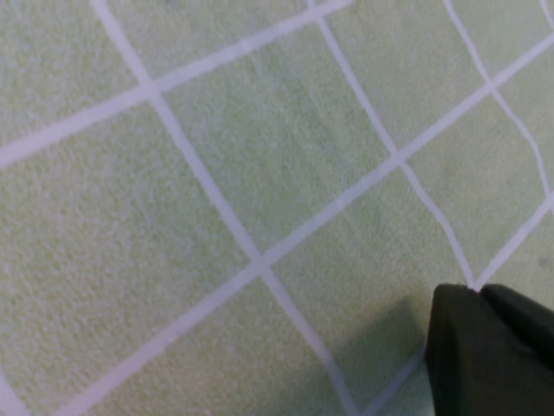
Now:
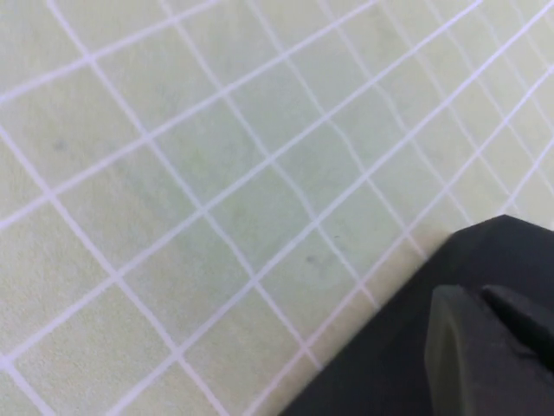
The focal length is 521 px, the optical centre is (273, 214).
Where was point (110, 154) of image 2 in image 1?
[260, 31]
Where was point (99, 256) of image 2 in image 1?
[232, 223]
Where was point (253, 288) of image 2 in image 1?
hidden
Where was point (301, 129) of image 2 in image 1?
[535, 45]
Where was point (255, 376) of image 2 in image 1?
out of view
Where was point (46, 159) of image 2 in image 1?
[148, 19]
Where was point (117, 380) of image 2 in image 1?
out of view
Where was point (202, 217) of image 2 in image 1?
[399, 170]
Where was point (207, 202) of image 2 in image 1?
[406, 145]
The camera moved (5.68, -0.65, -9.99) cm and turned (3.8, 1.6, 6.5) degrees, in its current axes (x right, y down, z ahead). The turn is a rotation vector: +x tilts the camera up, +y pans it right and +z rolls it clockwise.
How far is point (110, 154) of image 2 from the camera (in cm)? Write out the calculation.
In image 1: (260, 31)
Lens distortion: small
Without the rotation = (260, 31) rotated by (-3.8, -1.6, -6.5) degrees = (228, 72)
Shift in x = 228 - 110 = 118 px
Pixels from centre = 228 - 273 = -45 px
Depth = (focal length * move right - pixels from centre * move ahead) / shift = (521 * 5.68 - (-45) * (-9.99)) / 118 = (2959.28 - 449.55) / 118 = 2509.73 / 118 = 21.3 cm
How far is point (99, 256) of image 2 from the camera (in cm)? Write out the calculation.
In image 1: (232, 223)
Lens distortion: small
Without the rotation = (232, 223) rotated by (-3.8, -1.6, -6.5) degrees = (220, 263)
Shift in x = 220 - 99 = 121 px
Pixels from centre = 220 - 273 = -53 px
Depth = (focal length * move right - pixels from centre * move ahead) / shift = (521 * 5.68 - (-53) * (-9.99)) / 121 = (2959.28 - 529.47) / 121 = 2429.81 / 121 = 20.1 cm
